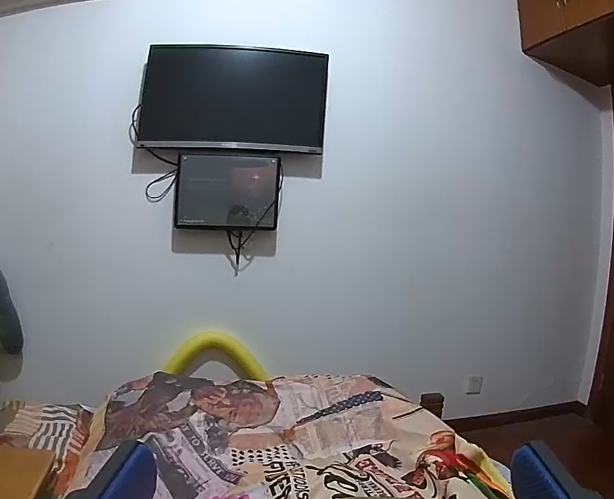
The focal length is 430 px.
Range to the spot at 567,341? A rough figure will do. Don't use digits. two hundred ten centimetres
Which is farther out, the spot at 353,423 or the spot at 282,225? the spot at 282,225
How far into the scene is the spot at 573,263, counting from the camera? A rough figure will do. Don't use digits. two hundred seven centimetres
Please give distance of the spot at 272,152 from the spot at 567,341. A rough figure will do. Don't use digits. one hundred ninety-one centimetres
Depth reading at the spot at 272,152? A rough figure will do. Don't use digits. one hundred sixty-six centimetres
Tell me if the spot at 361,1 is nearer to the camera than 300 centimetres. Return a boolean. true
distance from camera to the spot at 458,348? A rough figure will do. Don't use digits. one hundred ninety-three centimetres
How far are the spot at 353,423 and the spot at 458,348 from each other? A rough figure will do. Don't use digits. one hundred twenty-six centimetres
